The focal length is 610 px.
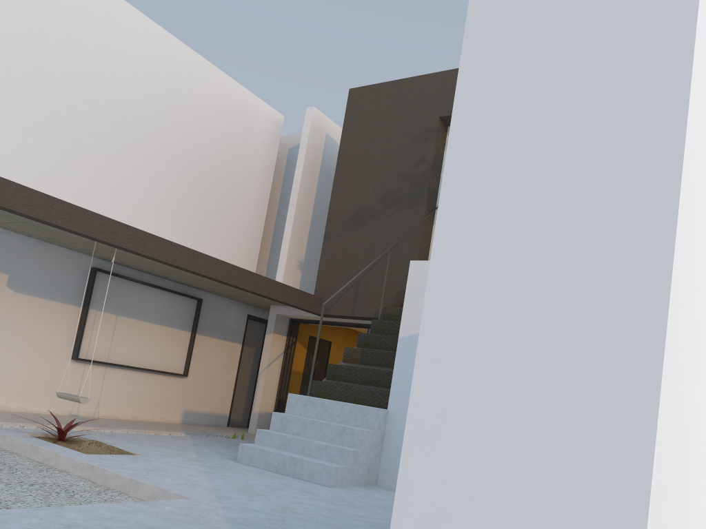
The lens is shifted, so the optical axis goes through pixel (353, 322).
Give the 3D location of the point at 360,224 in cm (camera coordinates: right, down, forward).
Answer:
(12, -149, 929)

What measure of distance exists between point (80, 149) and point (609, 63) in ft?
27.1

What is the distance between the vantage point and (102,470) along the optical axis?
14.5ft

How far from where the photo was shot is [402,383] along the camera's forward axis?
5.92m

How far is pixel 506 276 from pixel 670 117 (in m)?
0.42

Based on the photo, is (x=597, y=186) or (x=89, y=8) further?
(x=89, y=8)

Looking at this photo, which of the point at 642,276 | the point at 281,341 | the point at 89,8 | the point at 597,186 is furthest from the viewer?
the point at 281,341

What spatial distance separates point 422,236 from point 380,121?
212 centimetres

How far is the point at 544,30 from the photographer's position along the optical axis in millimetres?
1313

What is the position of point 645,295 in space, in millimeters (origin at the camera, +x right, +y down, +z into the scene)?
(528, -48, 1099)

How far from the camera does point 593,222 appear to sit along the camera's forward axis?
118cm

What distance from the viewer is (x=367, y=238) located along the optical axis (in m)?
9.17

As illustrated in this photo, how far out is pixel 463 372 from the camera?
4.15 ft

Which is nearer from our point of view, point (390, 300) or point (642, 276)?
point (642, 276)

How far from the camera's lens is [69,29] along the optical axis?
791cm

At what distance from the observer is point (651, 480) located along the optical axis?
1037 mm

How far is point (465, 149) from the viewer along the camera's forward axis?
136 cm

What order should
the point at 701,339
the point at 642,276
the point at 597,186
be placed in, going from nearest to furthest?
the point at 642,276, the point at 597,186, the point at 701,339

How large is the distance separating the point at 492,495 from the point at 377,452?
15.6ft

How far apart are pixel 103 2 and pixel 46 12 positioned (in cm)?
89

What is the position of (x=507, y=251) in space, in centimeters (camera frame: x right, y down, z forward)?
(32, -15, 126)

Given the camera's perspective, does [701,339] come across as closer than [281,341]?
Yes

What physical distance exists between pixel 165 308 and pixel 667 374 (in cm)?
899
